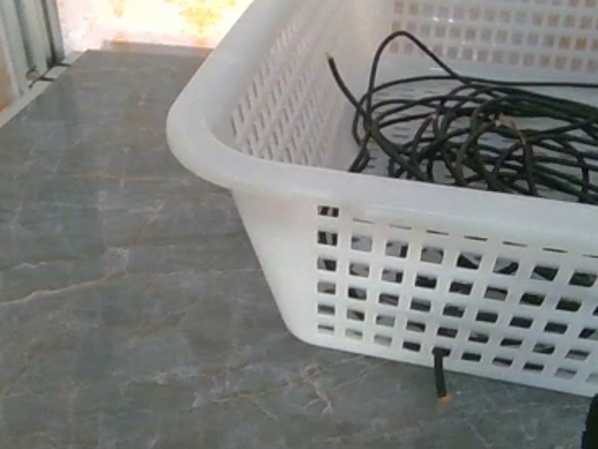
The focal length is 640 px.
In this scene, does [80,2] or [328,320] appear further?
[80,2]

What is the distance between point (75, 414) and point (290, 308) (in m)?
0.087

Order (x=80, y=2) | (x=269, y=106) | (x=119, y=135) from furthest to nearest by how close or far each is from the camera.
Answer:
(x=80, y=2) > (x=119, y=135) > (x=269, y=106)

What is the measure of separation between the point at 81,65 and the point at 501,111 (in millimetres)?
307

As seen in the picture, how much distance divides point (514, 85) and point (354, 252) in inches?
12.02

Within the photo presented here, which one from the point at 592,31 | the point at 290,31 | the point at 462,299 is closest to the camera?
the point at 462,299

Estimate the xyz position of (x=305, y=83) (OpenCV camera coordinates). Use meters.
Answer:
(0.003, -0.068, 0.306)

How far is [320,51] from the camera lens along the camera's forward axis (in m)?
0.329

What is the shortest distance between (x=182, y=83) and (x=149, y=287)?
215 mm

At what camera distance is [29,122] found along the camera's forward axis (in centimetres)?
40.2

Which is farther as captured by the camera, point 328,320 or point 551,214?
point 328,320

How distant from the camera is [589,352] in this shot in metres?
0.213

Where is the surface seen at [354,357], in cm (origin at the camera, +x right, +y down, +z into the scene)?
(2.1, 5.2, 25.6)

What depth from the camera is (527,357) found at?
22.3 cm

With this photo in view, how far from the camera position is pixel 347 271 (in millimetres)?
206

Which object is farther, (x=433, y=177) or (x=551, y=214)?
(x=433, y=177)

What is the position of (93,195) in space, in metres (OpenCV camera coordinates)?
(-0.112, -0.016, 0.338)

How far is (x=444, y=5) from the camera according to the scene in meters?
0.446

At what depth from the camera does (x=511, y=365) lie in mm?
229

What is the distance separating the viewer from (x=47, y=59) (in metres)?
0.527

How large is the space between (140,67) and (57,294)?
25.0 cm

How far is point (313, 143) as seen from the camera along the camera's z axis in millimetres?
319

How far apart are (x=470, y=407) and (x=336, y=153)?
15.7 cm
